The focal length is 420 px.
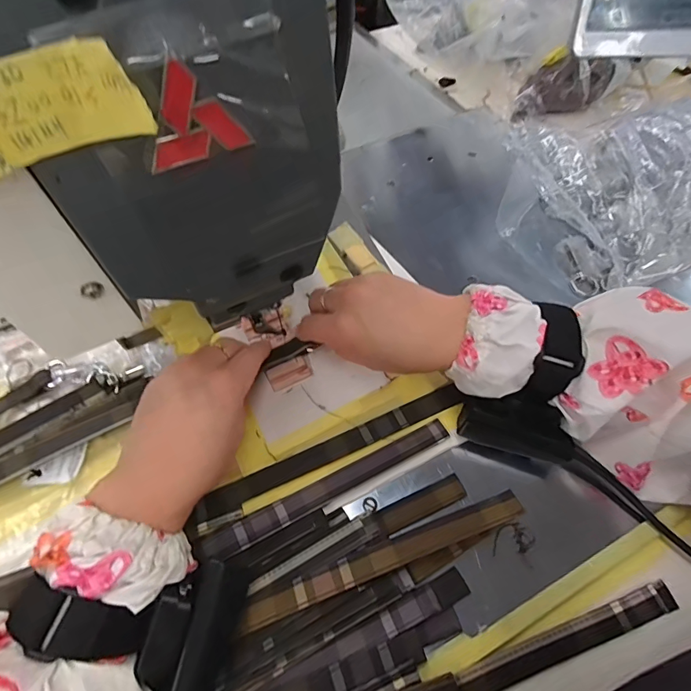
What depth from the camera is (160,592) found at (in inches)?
7.83

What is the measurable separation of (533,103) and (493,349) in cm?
40.1

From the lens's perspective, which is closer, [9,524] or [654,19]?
[9,524]

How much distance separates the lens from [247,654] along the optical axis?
22.3 cm

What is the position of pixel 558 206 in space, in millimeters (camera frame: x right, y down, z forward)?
(180, -118, 355)

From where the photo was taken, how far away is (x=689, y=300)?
36.9cm

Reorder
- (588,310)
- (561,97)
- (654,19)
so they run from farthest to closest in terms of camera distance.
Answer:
(561,97), (654,19), (588,310)

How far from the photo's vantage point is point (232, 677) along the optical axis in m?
0.218

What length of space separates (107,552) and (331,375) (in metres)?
0.182

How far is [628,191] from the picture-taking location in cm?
35.3

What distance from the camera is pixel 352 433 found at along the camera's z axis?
0.963ft

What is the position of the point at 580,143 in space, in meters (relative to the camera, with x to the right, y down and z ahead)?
(0.189, -0.162, 0.337)

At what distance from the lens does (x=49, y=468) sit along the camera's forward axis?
0.292m

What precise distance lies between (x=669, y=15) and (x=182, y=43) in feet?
1.565

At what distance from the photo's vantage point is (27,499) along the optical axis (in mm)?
285

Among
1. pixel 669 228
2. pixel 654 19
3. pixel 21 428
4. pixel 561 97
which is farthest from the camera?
pixel 561 97

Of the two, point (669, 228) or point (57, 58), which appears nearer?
point (57, 58)

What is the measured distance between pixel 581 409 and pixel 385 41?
695 millimetres

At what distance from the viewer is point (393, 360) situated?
0.267 meters

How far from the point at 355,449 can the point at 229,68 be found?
22.5 cm

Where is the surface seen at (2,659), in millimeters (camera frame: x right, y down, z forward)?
(-141, 129, 172)

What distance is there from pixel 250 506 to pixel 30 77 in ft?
0.773
